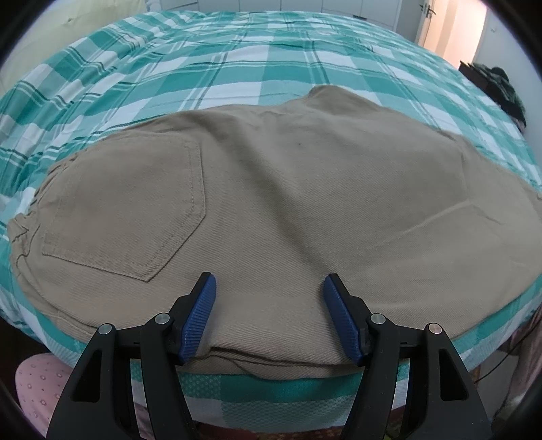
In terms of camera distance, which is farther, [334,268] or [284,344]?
[334,268]

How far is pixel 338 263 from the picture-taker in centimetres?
11.5

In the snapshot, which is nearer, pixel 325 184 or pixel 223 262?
pixel 223 262

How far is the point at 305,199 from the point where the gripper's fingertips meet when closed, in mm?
56

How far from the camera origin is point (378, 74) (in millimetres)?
286

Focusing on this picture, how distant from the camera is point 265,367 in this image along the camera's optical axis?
8.6 cm

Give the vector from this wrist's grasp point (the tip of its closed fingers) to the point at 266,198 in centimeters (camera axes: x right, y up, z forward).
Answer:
(-0.2, 5.1, 0.5)

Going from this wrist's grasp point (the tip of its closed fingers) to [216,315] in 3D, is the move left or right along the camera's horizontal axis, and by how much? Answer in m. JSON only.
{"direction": "left", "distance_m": 0.028}

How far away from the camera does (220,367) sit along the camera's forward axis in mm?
86

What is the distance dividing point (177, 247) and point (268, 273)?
58 millimetres

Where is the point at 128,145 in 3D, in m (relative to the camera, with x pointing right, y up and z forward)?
(-0.140, 0.078, 0.163)

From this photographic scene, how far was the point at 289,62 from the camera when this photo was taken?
28.9cm

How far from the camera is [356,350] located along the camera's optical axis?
62mm

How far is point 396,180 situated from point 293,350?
0.492 feet

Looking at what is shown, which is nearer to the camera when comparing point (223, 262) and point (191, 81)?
point (223, 262)

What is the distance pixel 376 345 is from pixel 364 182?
0.12 meters

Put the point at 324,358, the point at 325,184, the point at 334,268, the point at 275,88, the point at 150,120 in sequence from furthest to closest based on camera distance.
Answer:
the point at 275,88 → the point at 150,120 → the point at 325,184 → the point at 334,268 → the point at 324,358

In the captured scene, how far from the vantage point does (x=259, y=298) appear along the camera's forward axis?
4.27 inches

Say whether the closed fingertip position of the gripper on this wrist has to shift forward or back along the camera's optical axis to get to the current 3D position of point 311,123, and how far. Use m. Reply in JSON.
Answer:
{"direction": "forward", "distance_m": 0.052}

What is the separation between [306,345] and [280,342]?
0.01m

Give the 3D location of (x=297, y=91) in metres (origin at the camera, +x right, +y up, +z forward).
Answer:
(0.038, 0.177, 0.238)

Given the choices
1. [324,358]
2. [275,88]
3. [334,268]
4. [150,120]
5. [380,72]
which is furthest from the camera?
[380,72]

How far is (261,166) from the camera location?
15.1cm

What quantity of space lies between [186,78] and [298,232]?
331 millimetres

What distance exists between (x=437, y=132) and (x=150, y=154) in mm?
325

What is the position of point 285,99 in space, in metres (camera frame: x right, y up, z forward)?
(0.021, 0.154, 0.227)

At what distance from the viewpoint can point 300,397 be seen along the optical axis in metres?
0.08
